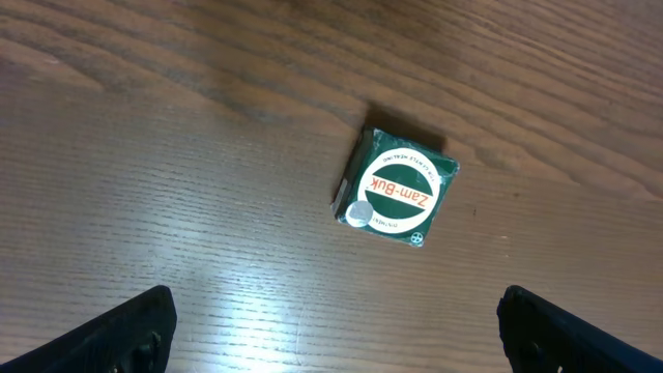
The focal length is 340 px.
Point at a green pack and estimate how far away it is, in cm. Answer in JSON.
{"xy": [399, 174], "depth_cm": 21.0}
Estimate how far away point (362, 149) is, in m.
0.211
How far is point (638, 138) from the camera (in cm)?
28.0
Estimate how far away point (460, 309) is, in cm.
27.9
